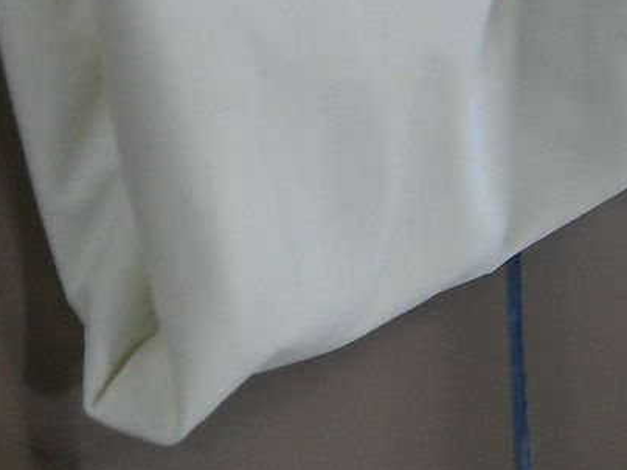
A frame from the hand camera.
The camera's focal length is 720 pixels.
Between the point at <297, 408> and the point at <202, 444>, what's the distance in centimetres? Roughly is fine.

4

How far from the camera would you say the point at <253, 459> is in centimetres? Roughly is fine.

22

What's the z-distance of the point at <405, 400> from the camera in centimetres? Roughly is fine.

26

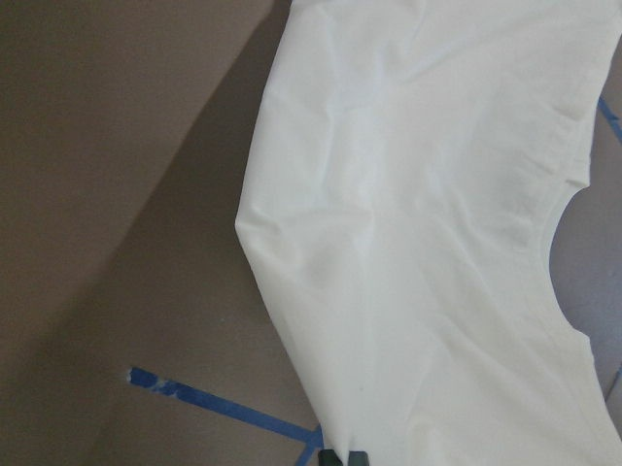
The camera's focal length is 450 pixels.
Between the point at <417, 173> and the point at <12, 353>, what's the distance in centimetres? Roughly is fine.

28

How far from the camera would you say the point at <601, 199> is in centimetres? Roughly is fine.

45

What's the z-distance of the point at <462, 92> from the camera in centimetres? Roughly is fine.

35

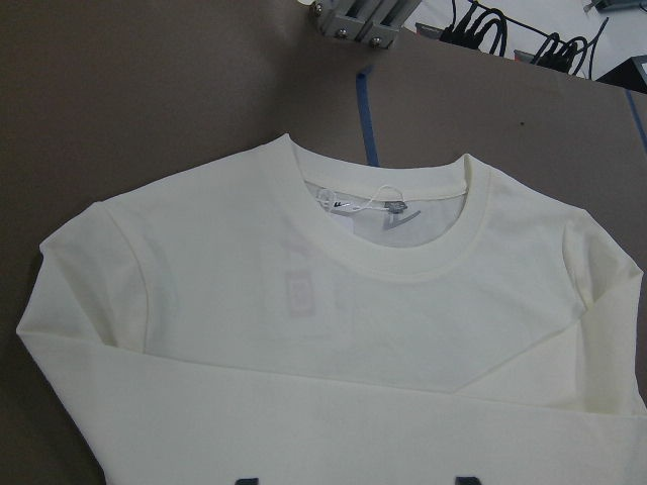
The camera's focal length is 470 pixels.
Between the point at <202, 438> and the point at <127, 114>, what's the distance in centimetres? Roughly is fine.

19

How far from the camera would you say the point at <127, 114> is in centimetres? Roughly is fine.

29

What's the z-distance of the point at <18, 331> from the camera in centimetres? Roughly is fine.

23

